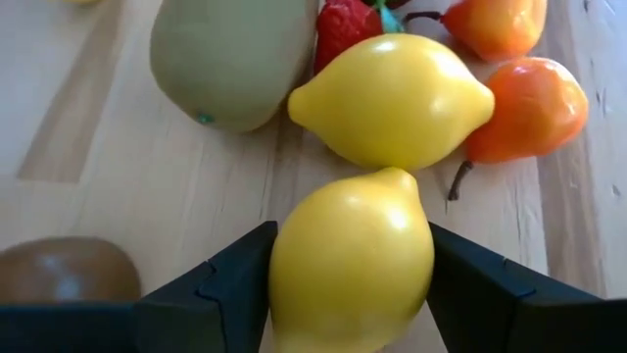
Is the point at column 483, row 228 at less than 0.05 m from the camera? no
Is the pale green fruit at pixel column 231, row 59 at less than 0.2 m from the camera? yes
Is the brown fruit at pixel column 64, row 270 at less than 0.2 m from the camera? yes
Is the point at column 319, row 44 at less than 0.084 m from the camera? no
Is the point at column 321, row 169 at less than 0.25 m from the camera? yes
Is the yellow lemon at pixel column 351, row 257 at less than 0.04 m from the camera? no
